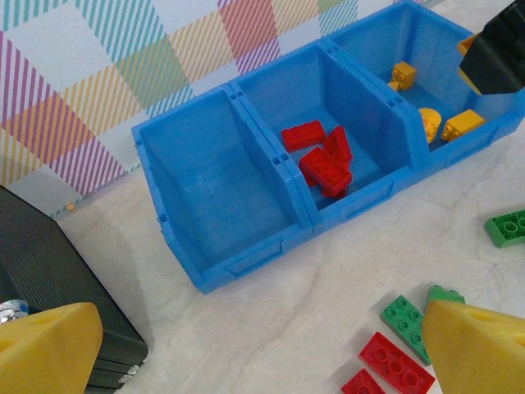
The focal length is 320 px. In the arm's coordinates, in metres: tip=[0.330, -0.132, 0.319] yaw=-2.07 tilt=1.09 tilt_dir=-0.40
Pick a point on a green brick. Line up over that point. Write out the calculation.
Green brick: at (402, 316)
Spot straight below the gripper: below the image
Error right in the image ≈ 0.098 m
Error up in the image ≈ 0.071 m
Image right, in the arm's axes = (cos(yaw), sin(yaw)) = (cos(-2.07), sin(-2.07)) = (-0.479, -0.878)
Image up, in the arm's axes = (-sin(yaw), cos(yaw)) = (0.878, -0.479)
Move = error right × image right + error up × image up = 0.098 × (-0.479, -0.878) + 0.071 × (0.878, -0.479) = (0.015, -0.120) m
Goal = tip + move = (0.330, -0.132) + (0.015, -0.120) = (0.345, -0.252) m
Length of the move = √(0.015² + (-0.120)²) = 0.121 m
Lined up already (within 0.02 m)? 0.121 ≥ 0.02, so no
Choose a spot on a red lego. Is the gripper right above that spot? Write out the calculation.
Red lego: at (299, 137)
Spot straight below the gripper: below the image
Error right in the image ≈ 0.014 m
Error up in the image ≈ 0.340 m
Image right, in the arm's axes = (cos(yaw), sin(yaw)) = (cos(-2.07), sin(-2.07)) = (-0.479, -0.878)
Image up, in the arm's axes = (-sin(yaw), cos(yaw)) = (0.878, -0.479)
Move = error right × image right + error up × image up = 0.014 × (-0.479, -0.878) + 0.340 × (0.878, -0.479) = (0.292, -0.175) m
Goal = tip + move = (0.330, -0.132) + (0.292, -0.175) = (0.622, -0.307) m
Length of the move = √(0.292² + (-0.175)²) = 0.340 m
Lined up (within 0.02 m)? 0.340 ≥ 0.02, so no
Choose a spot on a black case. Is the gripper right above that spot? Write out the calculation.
Black case: at (44, 272)
Spot straight below the gripper: below the image
Error right in the image ≈ -0.242 m
Error up in the image ≈ 0.098 m
Image right, in the arm's axes = (cos(yaw), sin(yaw)) = (cos(-2.07), sin(-2.07)) = (-0.479, -0.878)
Image up, in the arm's axes = (-sin(yaw), cos(yaw)) = (0.878, -0.479)
Move = error right × image right + error up × image up = -0.242 × (-0.479, -0.878) + 0.098 × (0.878, -0.479) = (0.202, 0.166) m
Goal = tip + move = (0.330, -0.132) + (0.202, 0.166) = (0.532, 0.034) m
Length of the move = √(0.202² + 0.166²) = 0.261 m
Lined up (within 0.02 m)? 0.261 ≥ 0.02, so no
